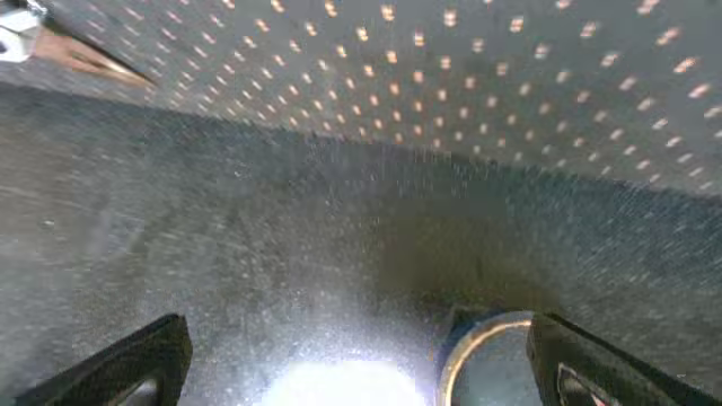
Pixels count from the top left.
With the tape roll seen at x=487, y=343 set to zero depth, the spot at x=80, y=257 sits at 7.6 centimetres.
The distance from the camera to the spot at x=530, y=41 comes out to 15.4 centimetres.
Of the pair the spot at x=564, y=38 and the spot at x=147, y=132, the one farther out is the spot at x=147, y=132.
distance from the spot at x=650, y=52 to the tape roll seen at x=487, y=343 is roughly 16.7 centimetres
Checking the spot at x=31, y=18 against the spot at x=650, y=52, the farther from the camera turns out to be the spot at x=31, y=18.
